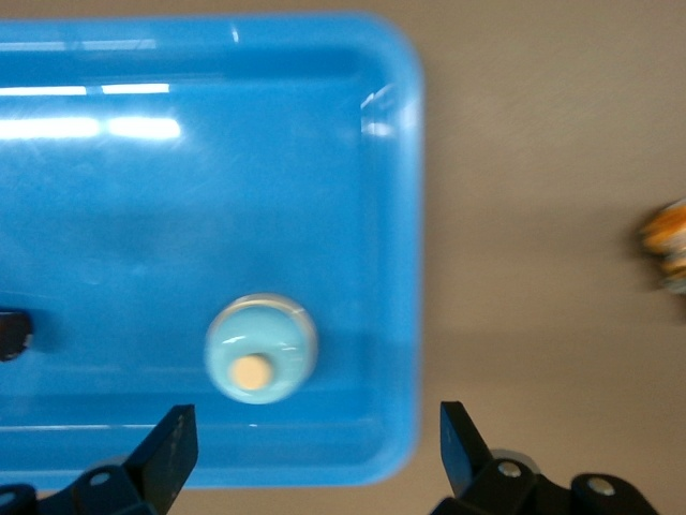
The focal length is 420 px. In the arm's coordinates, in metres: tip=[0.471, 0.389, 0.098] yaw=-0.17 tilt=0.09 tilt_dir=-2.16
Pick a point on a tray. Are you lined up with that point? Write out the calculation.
Tray: pixel (198, 163)
Spot straight below the gripper: (332, 323)
Gap right in the image ≈ -0.076 m
Gap up in the image ≈ 0.099 m
Image right, in the arm's axes = (cos(yaw), sin(yaw)) = (cos(-0.17), sin(-0.17)) = (0.986, -0.169)
Image up, in the arm's axes = (-sin(yaw), cos(yaw)) = (0.169, 0.986)
Move = gap right * image right + gap up * image up = -0.076 * (0.986, -0.169) + 0.099 * (0.169, 0.986) = (-0.058, 0.110) m
Goal = tip + move = (0.471, 0.389) + (-0.058, 0.110) = (0.413, 0.499) m
Distance to move = sqrt((-0.058)^2 + 0.110^2) = 0.124 m
Lined up (within 0.02 m)? 0.124 >= 0.02, so no
